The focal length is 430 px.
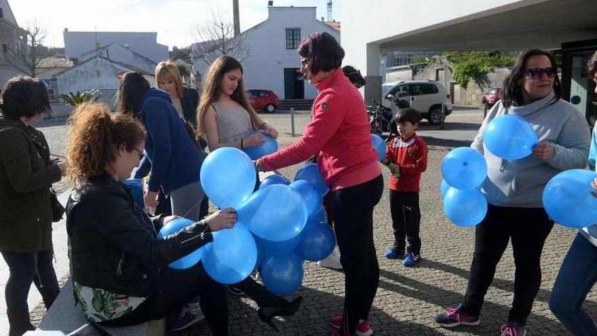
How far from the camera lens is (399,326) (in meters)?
3.00

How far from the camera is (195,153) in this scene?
3.08 metres

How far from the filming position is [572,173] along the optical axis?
6.98 ft

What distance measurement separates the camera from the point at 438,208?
5.95 m

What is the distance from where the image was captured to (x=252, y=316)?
125 inches

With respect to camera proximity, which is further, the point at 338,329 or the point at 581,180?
the point at 338,329

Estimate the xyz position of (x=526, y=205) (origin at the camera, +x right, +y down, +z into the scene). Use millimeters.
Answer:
(1346, 221, 2520)

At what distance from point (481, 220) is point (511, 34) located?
34.4 ft

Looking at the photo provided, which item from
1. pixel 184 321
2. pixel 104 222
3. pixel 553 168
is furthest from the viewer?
pixel 184 321

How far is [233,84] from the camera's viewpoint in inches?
128

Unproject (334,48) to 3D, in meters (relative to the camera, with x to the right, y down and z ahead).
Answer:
(0.21, -0.69, 2.47)

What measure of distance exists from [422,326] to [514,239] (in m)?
0.88

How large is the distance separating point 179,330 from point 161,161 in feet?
3.90

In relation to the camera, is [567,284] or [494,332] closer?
[567,284]

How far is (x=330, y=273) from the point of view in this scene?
12.8 feet

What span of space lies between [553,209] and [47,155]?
3104mm

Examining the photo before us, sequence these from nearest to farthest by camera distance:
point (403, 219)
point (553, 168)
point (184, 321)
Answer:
point (553, 168) < point (184, 321) < point (403, 219)

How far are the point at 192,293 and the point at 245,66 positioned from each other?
32.4 metres

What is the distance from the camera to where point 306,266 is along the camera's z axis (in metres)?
4.06

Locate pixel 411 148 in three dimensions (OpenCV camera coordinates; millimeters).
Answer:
(1033, -180, 3896)

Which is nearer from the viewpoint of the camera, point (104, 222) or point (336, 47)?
point (104, 222)

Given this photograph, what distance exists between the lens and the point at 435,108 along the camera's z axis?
1761cm

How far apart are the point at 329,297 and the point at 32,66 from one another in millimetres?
36376
